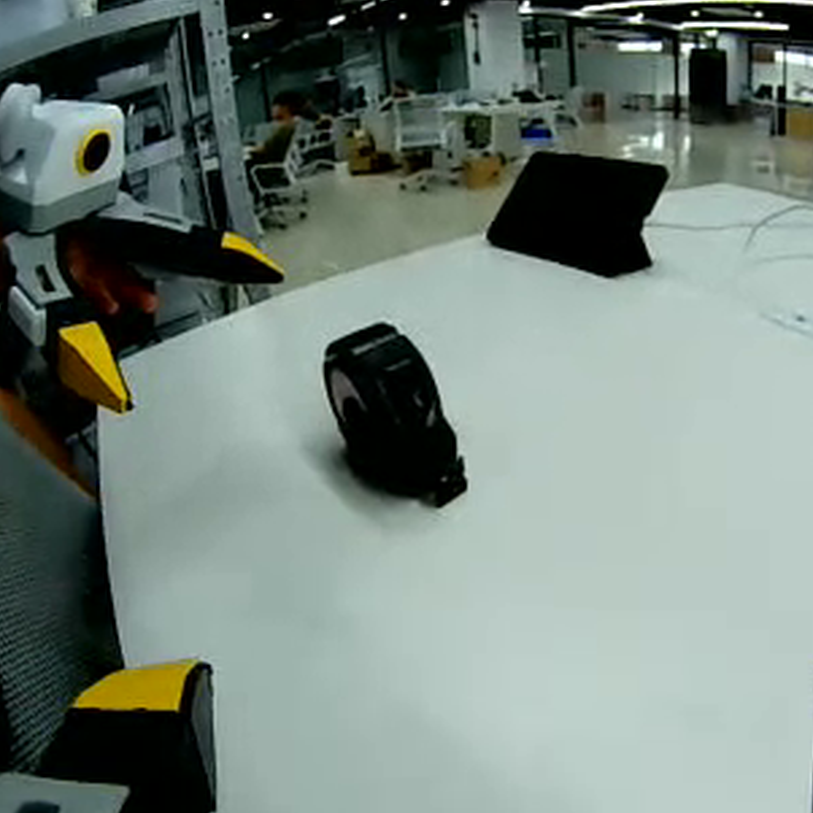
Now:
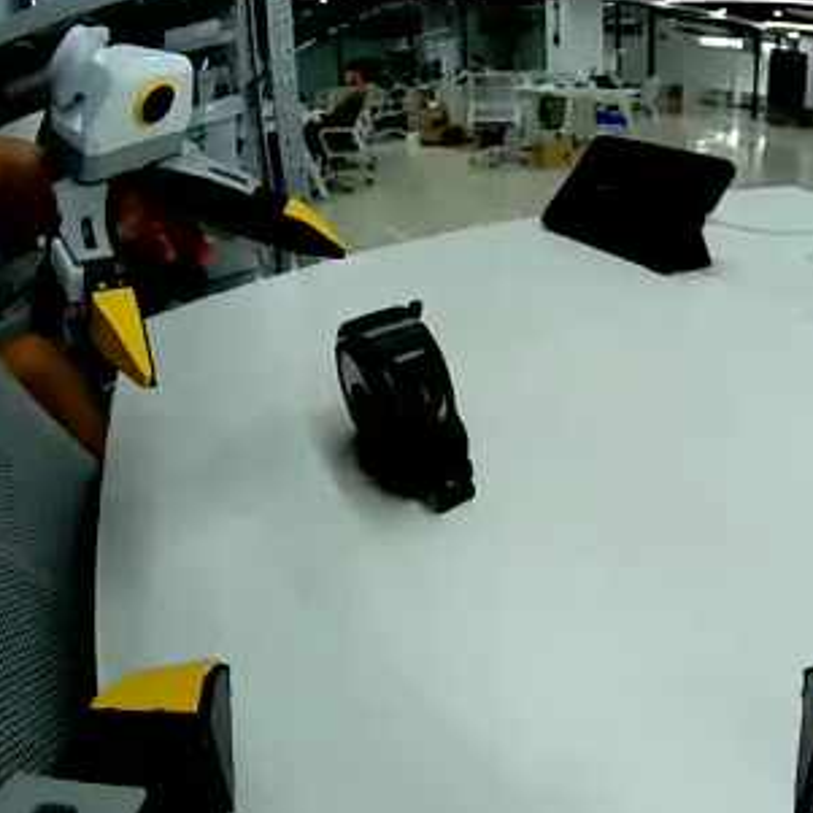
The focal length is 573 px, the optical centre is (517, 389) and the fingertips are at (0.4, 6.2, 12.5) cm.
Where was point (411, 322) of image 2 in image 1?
[394, 337]
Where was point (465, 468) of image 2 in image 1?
[456, 465]
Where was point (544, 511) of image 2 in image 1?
[530, 511]
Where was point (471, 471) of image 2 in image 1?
[462, 467]
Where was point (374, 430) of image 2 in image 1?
[364, 441]
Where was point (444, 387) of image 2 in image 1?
[431, 394]
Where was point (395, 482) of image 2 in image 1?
[392, 484]
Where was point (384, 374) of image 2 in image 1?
[378, 385]
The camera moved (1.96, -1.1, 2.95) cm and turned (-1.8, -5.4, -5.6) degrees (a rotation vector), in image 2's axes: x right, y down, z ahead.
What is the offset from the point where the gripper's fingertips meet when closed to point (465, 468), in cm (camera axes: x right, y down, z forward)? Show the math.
In image 1: (456, 465)
Lens distortion: small
Corrected for the turn = (456, 465) rotated by (1.8, 5.4, 5.6) degrees = (504, 443)
Parallax in x = 504 - 465 = 39 px
Pixels from centre = 504 - 517 = -13 px
Depth = (focal length * move right - pixels from centre * move ahead) / parallax = (573 * 1.96 - (-13) * 2.95) / 39 = (1123.08 - (-38.35)) / 39 = 1161.43 / 39 = 29.8 cm
Right of the camera = (x - centre x) * depth / focal length = (465 - 517) * 29.8 / 573 = -2.7 cm
Down from the camera = (y - centre y) * depth / focal length = (468 - 389) * 29.8 / 573 = 4.1 cm
Offset = (right, down, depth) - fingertips = (-2.7, 4.1, 29.8) - (0.4, 6.2, 12.5) = (-3.1, -2.1, 17.3) cm
Is that point where the fingertips would close? no
